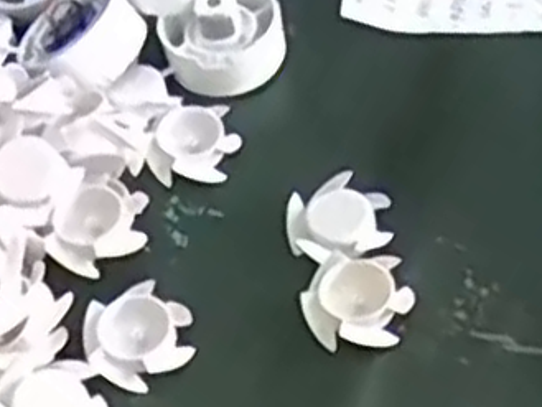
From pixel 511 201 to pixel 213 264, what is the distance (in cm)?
12.4

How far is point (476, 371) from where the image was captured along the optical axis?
39.3cm

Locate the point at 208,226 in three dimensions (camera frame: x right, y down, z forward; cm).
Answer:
(-2.6, 1.0, 44.5)

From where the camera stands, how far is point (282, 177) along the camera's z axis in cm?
45.3

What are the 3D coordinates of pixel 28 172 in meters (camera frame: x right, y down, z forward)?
(-0.094, -0.012, 0.419)

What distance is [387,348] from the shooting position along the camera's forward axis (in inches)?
15.63

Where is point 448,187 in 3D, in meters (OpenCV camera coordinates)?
(0.073, -0.006, 0.441)

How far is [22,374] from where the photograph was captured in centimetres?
39.5

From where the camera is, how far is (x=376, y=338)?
0.395 m

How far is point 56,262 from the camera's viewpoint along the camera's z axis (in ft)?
1.359

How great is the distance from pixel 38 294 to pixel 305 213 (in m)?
0.108

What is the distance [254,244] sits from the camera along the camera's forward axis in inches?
17.14

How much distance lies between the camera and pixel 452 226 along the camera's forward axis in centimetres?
42.8

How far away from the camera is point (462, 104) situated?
0.467 m

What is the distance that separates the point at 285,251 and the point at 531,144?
0.116m

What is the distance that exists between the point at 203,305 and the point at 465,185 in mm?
118
